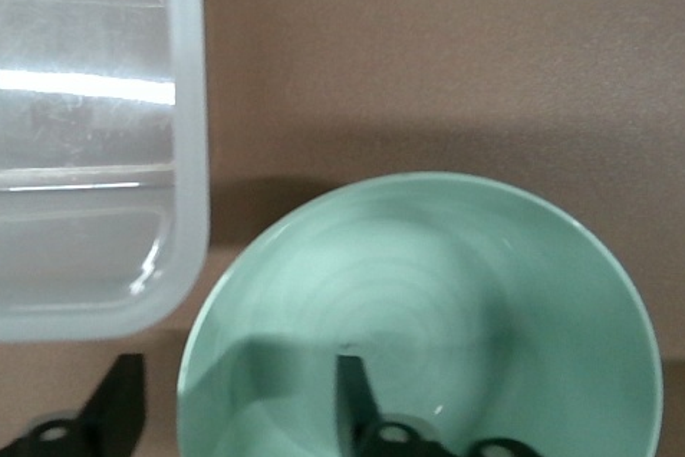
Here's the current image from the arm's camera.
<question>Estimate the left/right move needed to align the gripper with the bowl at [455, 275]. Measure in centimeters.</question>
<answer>Maybe 6.7 centimeters to the right.</answer>
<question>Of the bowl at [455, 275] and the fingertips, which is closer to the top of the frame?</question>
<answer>The bowl at [455, 275] is closer to the top edge than the fingertips.</answer>
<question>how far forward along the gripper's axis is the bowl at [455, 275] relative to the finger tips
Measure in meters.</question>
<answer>0.013 meters or so.</answer>
